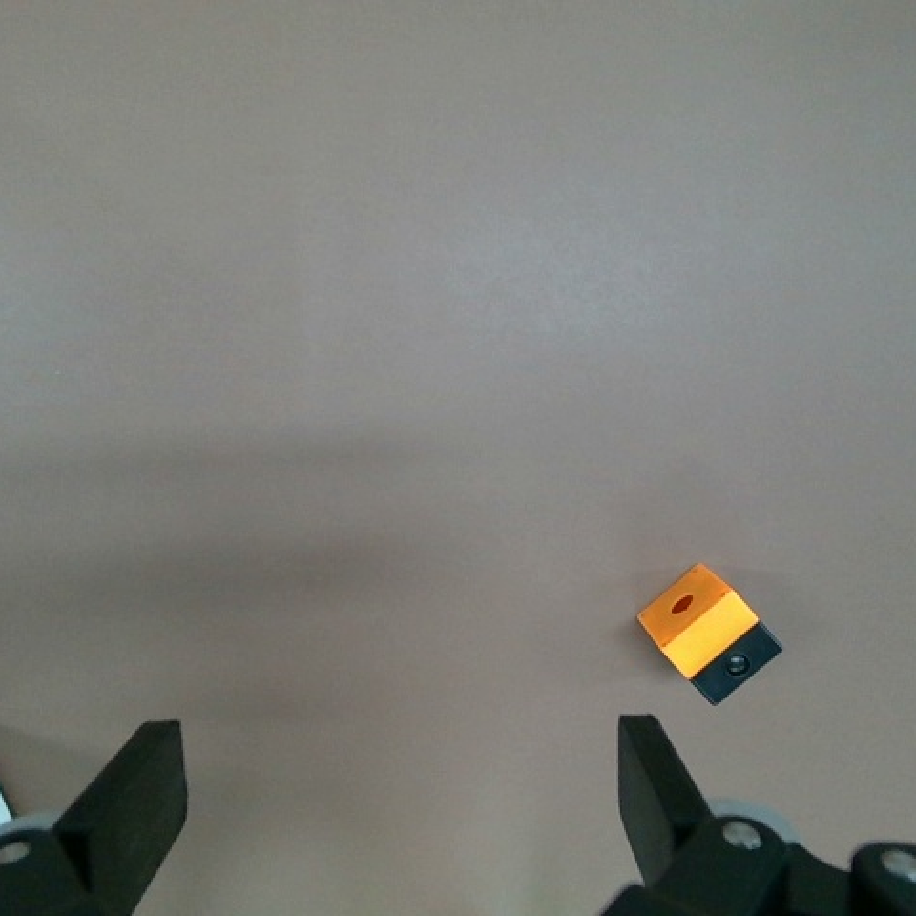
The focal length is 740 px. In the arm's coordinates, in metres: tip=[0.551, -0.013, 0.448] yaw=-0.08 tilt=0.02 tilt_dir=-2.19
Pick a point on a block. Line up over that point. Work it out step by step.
Block: pixel (707, 630)
Going straight down, the gripper lands at: (439, 460)
Offset right in the image ≈ 0.200 m
Offset up in the image ≈ -0.122 m
Image right, in the arm's axes = (cos(yaw), sin(yaw)) = (cos(-0.08), sin(-0.08)) = (0.997, -0.080)
Image up, in the arm's axes = (-sin(yaw), cos(yaw)) = (0.080, 0.997)
Move = offset right × image right + offset up × image up = 0.200 × (0.997, -0.080) + (-0.122) × (0.080, 0.997) = (0.190, -0.138) m
New position = tip + move = (0.551, -0.013) + (0.190, -0.138) = (0.741, -0.151) m
Distance to move = √(0.190² + (-0.138)²) = 0.235 m
Lined up before moving (within 0.02 m)? 0.235 ≥ 0.02, so no
